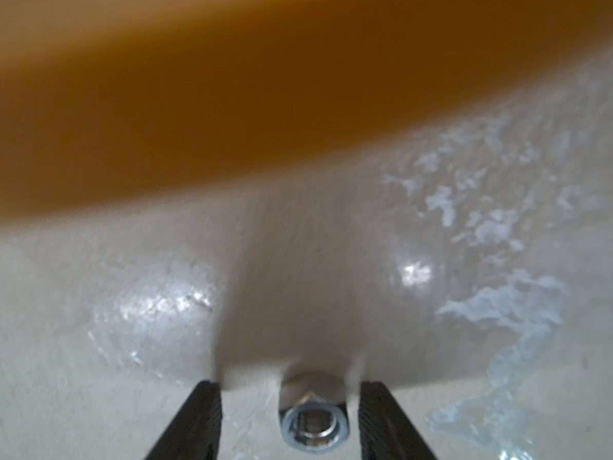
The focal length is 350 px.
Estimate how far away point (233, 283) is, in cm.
9.2
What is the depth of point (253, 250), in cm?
8.8
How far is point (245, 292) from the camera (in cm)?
9.2
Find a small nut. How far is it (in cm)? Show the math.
Position in the image: (314, 421)
Edge pixels: (279, 416), (346, 408)
Apparent span = √((346 - 279)² + (416 - 408)²) = 67 px
Actual span ≈ 1.9 cm
Depth = focal length × actual span / apparent span = 350 × 1.9 / 67 = 9.9 cm
